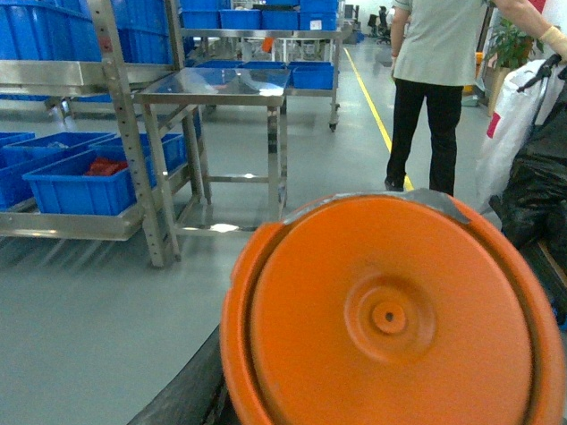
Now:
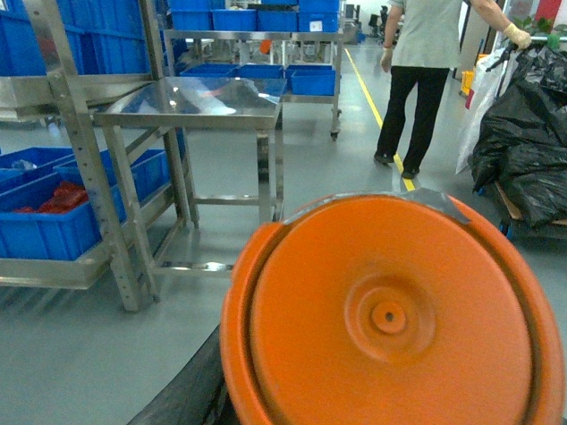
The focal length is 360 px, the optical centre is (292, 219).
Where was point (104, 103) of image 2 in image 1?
[139, 87]
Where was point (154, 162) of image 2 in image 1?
[173, 144]
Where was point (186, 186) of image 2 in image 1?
[201, 165]
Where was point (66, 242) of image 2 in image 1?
[110, 200]
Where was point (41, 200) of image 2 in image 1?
[82, 171]
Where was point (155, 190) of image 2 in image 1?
[173, 168]
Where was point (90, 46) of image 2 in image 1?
[127, 39]
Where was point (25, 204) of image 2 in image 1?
[71, 173]
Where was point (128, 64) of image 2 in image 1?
[155, 56]
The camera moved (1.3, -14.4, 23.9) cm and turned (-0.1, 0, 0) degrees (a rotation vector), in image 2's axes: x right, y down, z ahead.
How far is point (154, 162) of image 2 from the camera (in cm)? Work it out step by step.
Match in image 1: (173, 144)
Lens distortion: small
Corrected for the turn = (173, 144) rotated by (0.1, 0, 0) degrees = (173, 143)
Parallax in x = 173 - 154 = 19 px
Pixels from centre = 173 - 292 = -119 px
Depth = (focal length × move right - pixels from centre × move ahead) / parallax = (360 × 1.3 - (-119) × 23.9) / 19 = (468 - (-2844.1)) / 19 = 3312.1 / 19 = 174.3 cm
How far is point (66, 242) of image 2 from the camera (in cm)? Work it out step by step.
Match in image 1: (110, 200)
Lens distortion: small
Corrected for the turn = (110, 200) rotated by (0.1, 0, 0) degrees = (110, 199)
Parallax in x = 110 - 66 = 44 px
Pixels from centre = 110 - 292 = -182 px
Depth = (focal length × move right - pixels from centre × move ahead) / parallax = (360 × 1.3 - (-182) × 23.9) / 44 = (468 - (-4349.8)) / 44 = 4817.8 / 44 = 109.5 cm
